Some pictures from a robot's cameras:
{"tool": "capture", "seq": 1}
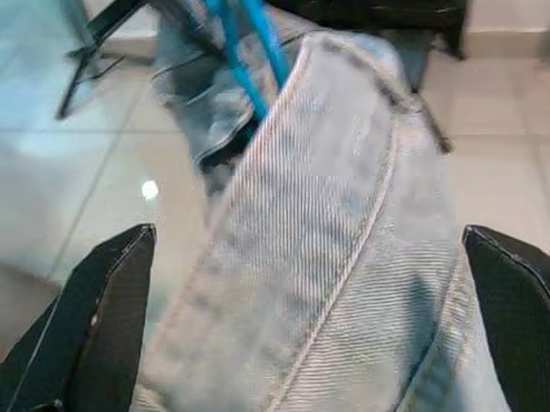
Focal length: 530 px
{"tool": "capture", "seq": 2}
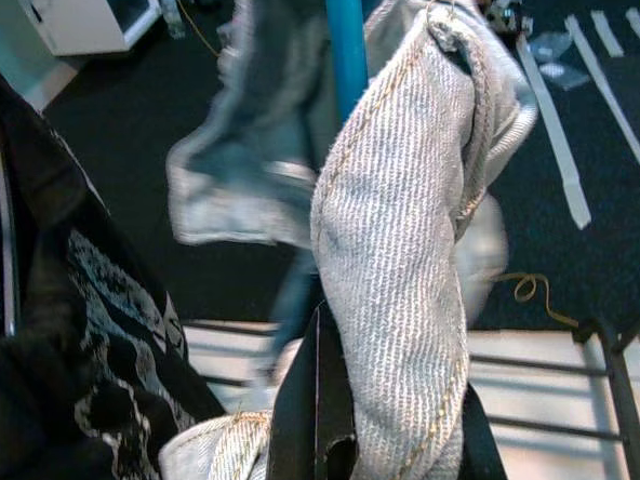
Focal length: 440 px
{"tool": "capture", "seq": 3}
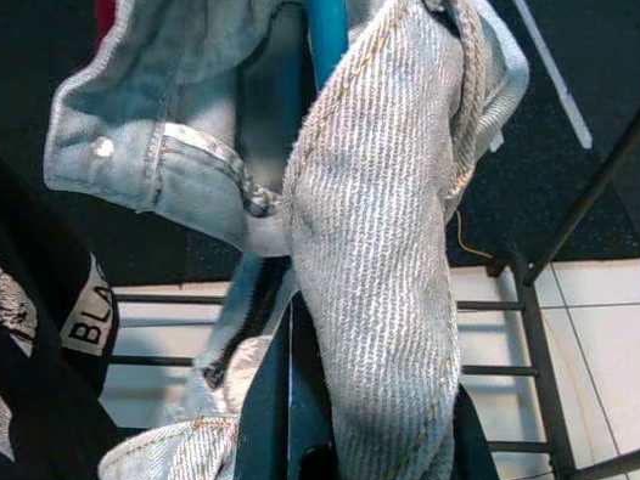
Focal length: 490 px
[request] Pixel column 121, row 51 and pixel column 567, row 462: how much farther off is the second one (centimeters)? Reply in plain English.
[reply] 63.6 cm.
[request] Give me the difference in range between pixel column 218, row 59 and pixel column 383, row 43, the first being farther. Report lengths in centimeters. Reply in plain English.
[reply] Depth difference is 7.0 cm.
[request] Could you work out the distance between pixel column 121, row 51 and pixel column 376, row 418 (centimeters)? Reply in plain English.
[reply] About 11.3 cm, straight-line.
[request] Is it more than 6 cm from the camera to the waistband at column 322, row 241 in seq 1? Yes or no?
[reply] yes
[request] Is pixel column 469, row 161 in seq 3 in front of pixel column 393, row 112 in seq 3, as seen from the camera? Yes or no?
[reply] no
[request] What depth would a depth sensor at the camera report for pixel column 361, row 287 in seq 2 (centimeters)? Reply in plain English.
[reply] That's 6.3 cm.
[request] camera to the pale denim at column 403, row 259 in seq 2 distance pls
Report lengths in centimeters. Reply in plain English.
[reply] I'd say 6.1 cm.
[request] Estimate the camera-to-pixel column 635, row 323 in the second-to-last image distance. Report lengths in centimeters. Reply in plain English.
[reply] 73.9 cm from the camera.
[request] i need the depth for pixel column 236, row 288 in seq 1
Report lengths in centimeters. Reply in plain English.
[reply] It's 13.0 cm away.
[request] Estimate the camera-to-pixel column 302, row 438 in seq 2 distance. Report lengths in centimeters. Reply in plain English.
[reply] Maybe 6.3 cm.
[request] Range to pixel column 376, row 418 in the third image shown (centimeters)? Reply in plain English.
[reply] 6.2 cm from the camera.
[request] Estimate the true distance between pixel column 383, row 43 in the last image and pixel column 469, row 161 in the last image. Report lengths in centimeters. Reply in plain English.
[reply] Somewhere around 4.4 cm.
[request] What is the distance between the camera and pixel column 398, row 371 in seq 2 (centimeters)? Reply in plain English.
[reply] 5.9 cm, roughly.
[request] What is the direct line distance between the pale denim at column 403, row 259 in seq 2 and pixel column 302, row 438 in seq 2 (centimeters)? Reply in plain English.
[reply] About 3.0 cm apart.
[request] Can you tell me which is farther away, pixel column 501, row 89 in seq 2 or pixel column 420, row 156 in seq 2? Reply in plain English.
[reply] Pixel column 501, row 89 in seq 2, it's more distant.
